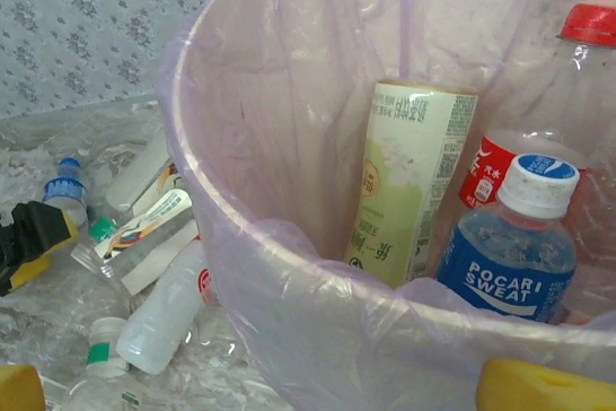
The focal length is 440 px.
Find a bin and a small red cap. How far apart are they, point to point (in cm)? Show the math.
Bin: at (271, 76), depth: about 24.8 cm
Small red cap: at (589, 24), depth: about 23.8 cm
Offset in the image plane: about 17.5 cm
Depth offset = 24.8 - 23.8 = 1.0 cm
Straight-line distance = sqrt(offset in the image plane^2 + depth offset^2) = sqrt(17.5^2 + 1.0^2) = 17.5 cm
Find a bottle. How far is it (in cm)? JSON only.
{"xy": [509, 261], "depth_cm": 22.5}
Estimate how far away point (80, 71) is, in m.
0.76
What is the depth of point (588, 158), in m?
0.26
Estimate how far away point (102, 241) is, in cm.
51.3
